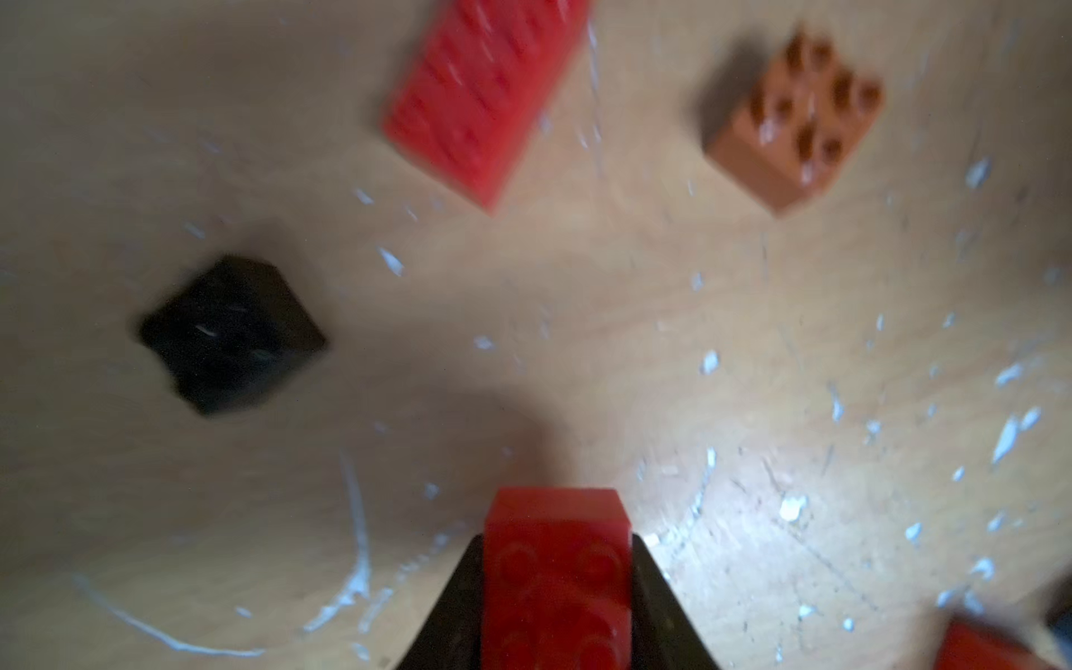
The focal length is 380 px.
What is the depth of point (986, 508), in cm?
12.4
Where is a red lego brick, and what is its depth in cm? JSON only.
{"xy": [556, 534], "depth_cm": 7.7}
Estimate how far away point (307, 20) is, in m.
0.12
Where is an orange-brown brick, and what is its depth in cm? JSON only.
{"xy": [794, 131], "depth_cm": 10.2}
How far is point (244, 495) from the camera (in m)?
0.12
